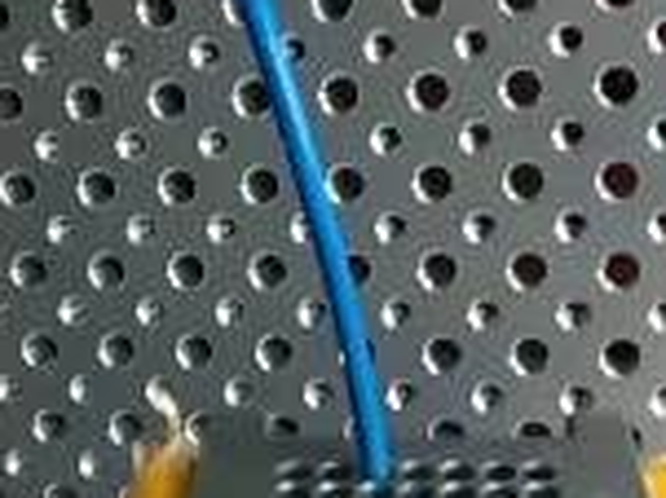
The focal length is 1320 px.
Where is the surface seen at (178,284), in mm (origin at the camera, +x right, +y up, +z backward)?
(-36, -8, -315)

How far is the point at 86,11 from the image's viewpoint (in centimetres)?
30.8

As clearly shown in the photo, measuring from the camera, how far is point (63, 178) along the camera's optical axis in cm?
31.5

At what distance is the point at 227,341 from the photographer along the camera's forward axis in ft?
1.031

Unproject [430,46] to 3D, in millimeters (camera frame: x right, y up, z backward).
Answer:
(21, 43, -285)

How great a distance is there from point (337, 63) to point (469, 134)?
3.3cm

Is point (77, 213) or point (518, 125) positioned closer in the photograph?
point (518, 125)

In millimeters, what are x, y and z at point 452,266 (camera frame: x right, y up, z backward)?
(27, -4, -301)

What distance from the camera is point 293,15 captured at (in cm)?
29.0

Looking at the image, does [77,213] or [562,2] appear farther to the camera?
[77,213]

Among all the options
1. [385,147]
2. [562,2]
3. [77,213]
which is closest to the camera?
[562,2]

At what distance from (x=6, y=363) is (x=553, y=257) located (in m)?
0.138

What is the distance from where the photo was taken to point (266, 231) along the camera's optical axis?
305 mm

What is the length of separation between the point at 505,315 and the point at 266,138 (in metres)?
0.066

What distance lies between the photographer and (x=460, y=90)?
0.937 feet

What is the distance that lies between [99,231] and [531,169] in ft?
0.337

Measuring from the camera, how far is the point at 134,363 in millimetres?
322

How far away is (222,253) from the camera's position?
30.9 cm

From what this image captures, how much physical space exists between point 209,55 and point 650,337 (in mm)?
117

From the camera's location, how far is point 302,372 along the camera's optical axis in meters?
0.311

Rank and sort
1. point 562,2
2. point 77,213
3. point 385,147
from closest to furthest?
point 562,2 → point 385,147 → point 77,213

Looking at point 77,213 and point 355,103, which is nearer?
point 355,103

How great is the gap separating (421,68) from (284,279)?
0.194 ft
